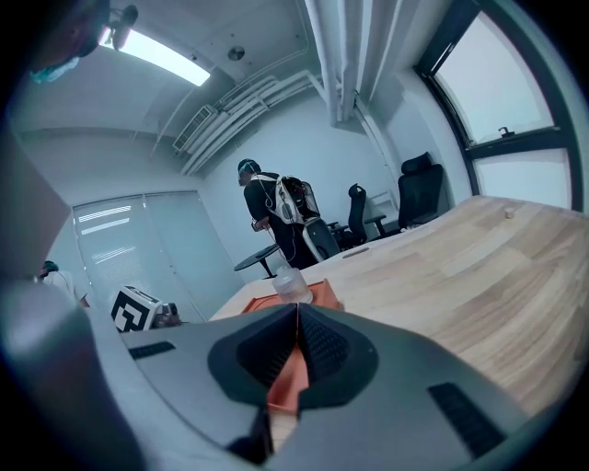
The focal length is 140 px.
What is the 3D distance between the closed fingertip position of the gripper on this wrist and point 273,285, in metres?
0.192

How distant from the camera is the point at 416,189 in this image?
999 millimetres

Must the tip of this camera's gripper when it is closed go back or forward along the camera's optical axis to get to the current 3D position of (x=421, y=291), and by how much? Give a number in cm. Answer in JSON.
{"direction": "forward", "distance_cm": 11.9}

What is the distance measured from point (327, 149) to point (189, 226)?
250.3 centimetres

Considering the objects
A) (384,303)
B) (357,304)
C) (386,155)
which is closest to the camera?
(384,303)

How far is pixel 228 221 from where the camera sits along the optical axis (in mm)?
2457

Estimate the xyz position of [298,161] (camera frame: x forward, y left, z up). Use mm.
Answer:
(1964, -34, 1115)

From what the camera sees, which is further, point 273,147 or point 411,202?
point 273,147

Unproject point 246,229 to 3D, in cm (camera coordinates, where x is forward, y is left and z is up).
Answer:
(240.6, 89.8, 9.7)

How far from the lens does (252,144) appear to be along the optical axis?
2075mm

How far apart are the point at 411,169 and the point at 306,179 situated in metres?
1.370

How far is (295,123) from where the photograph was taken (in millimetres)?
1827

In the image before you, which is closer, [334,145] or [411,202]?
[411,202]

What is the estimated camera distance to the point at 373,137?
1.352 meters

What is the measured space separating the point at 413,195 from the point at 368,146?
42.71 inches

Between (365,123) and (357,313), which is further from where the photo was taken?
(365,123)

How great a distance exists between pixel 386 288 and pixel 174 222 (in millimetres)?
2626

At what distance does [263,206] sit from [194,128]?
75.28 inches

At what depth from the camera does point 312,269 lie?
0.621 m

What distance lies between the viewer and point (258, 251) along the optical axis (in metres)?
2.442

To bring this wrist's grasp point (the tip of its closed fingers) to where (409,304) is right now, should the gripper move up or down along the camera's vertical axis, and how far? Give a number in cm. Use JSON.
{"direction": "down", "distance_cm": 8.7}

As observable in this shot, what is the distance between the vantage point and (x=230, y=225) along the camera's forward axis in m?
2.464

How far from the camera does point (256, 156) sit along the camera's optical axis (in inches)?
82.85

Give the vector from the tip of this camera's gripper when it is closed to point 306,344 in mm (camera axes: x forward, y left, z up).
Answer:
(-19, -14, -28)

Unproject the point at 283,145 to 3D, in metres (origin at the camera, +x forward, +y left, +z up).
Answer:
(1.960, 0.195, 1.398)

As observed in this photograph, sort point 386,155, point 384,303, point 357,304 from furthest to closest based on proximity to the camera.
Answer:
point 386,155 > point 357,304 > point 384,303

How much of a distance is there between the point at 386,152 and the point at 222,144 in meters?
2.441
